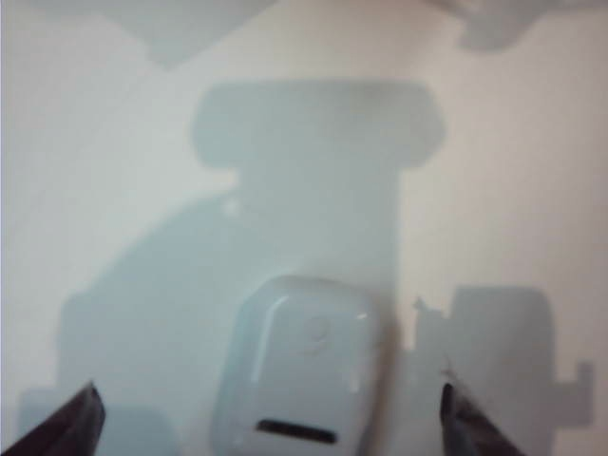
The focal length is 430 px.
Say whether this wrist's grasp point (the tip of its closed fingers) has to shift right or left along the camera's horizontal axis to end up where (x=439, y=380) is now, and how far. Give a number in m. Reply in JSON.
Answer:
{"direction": "right", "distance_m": 0.051}

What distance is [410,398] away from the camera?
14.2 centimetres

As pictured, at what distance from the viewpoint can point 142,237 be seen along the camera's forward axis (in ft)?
0.49

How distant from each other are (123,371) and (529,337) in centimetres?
13.5

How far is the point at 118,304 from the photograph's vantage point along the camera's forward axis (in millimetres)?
146

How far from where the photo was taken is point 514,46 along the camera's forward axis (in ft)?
0.50

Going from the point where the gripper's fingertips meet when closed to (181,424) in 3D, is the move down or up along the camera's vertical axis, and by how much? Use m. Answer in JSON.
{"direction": "down", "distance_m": 0.026}

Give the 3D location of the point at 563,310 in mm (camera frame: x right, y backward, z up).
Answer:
(84, -144, -27)

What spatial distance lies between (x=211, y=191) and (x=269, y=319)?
0.169ft

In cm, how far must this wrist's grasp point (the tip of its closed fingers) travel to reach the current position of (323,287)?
4.5

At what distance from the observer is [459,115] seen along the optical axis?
0.15 meters

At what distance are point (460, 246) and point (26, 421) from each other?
0.512 ft

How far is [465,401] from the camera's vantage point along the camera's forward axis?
0.291ft

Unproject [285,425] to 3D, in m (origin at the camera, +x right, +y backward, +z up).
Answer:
(-0.007, -0.122, -0.055)

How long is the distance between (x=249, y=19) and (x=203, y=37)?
0.02m

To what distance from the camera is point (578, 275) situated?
0.476ft

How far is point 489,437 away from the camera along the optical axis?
0.08m

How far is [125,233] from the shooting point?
0.487ft

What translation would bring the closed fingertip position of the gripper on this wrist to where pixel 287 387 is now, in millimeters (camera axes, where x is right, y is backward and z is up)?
(2, -28, -7)

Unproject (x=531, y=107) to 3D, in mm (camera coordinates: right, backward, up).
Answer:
(76, -150, 42)

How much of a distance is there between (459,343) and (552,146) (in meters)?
0.07

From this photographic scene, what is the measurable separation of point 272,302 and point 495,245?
7.8 cm
